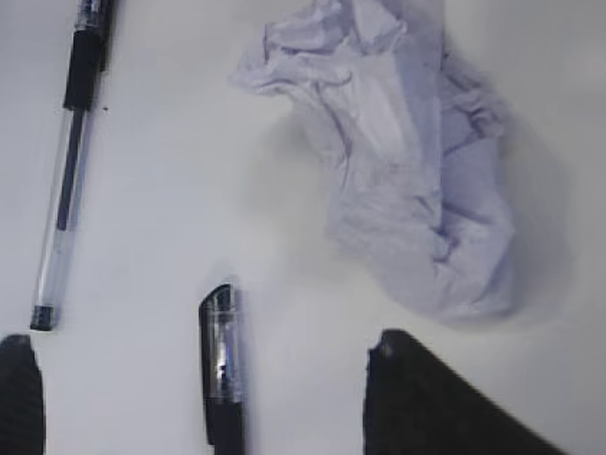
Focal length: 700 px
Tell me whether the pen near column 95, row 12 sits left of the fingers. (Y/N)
Y.

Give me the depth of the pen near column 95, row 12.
The depth of the pen near column 95, row 12 is 274 millimetres.

